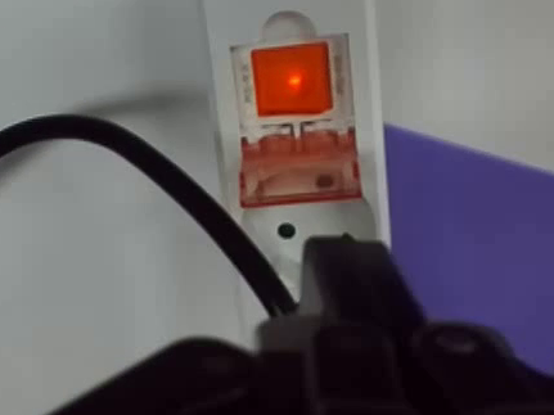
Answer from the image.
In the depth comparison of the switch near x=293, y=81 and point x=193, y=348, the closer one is point x=193, y=348.
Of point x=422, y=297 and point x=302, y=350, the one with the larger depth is point x=422, y=297.
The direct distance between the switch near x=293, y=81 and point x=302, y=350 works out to 0.145 metres.
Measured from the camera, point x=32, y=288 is 0.335 metres away.
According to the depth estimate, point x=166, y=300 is 0.337 metres from the camera.
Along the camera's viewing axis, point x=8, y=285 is 0.334 metres out.
